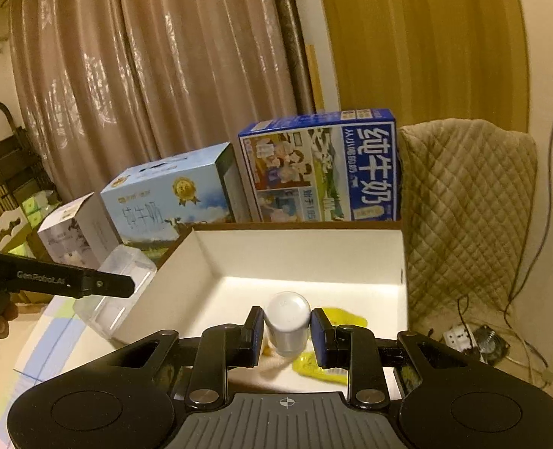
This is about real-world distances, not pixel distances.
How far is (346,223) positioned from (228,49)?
45.32 inches

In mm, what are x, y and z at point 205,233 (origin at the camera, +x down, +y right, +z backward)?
(14, -118, -462)

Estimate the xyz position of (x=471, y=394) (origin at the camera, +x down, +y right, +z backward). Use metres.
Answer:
(0.039, 0.045, -0.045)

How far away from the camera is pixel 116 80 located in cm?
118.6

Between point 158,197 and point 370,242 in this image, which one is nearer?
point 370,242

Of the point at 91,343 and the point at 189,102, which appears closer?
the point at 91,343

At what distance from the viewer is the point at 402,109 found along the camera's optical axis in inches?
19.42

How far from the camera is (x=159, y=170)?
19.58 inches

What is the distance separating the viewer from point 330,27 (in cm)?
44.1

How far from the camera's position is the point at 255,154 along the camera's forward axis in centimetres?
50.3

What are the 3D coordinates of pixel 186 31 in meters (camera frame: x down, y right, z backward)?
(-0.932, -0.435, -1.081)

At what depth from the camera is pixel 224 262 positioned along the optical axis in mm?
487

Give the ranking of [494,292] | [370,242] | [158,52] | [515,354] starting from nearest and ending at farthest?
[370,242] < [515,354] < [494,292] < [158,52]

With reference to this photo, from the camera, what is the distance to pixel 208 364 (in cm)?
6.9

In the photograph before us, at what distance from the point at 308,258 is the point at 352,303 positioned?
0.311 ft

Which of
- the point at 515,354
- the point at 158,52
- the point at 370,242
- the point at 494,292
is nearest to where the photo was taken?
the point at 370,242

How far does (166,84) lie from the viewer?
48.34 inches

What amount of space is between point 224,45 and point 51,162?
53.52 inches

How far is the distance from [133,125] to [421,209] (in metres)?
1.41

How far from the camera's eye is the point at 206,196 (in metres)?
0.49

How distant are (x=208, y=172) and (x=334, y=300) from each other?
0.29 m

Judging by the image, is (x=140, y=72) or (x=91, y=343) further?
(x=140, y=72)

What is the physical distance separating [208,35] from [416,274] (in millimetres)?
1294
